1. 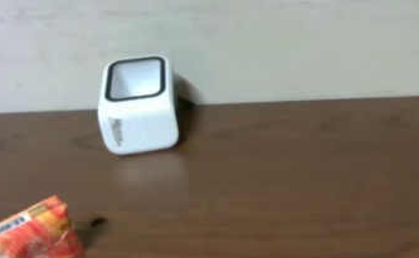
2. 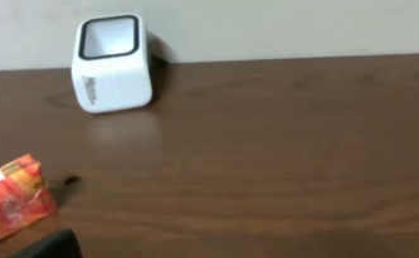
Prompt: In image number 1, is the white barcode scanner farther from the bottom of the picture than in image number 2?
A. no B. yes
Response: A.

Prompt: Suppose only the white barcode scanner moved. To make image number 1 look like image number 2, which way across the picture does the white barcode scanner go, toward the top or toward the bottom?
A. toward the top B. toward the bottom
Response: A.

